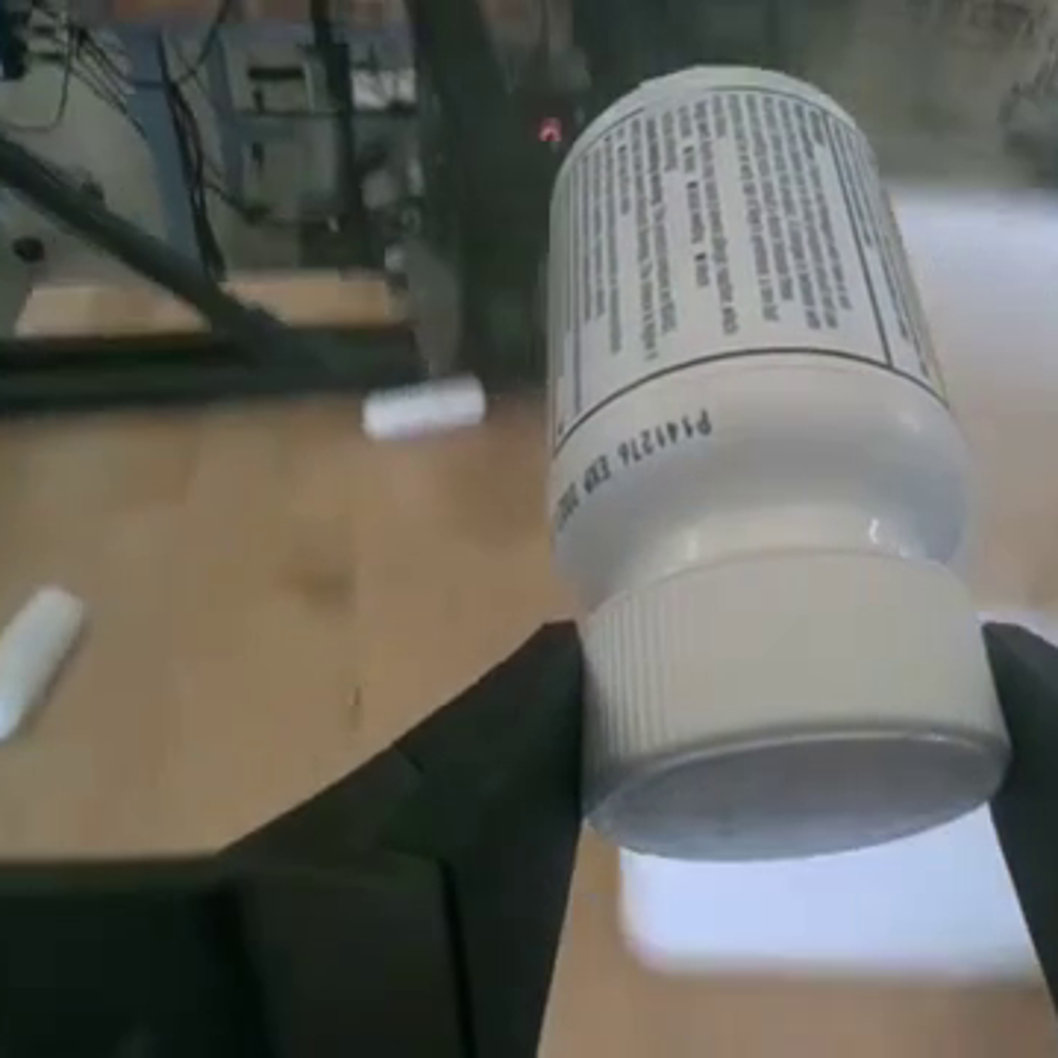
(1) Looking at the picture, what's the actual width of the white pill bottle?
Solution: 4.3 centimetres
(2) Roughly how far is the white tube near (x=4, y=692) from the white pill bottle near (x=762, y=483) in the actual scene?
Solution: 46.7 centimetres
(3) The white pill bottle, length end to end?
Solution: 9.7 centimetres
